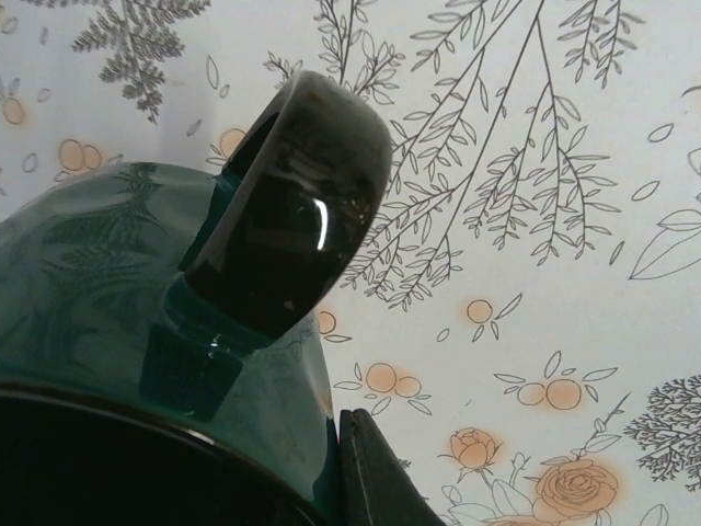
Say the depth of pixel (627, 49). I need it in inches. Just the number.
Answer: 4.9
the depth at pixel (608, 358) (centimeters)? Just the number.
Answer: 15.8
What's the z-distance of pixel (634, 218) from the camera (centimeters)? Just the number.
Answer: 14.0
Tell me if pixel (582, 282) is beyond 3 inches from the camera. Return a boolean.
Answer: True
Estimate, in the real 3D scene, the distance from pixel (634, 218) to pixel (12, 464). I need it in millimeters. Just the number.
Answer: 170
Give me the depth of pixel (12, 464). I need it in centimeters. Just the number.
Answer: 9.9
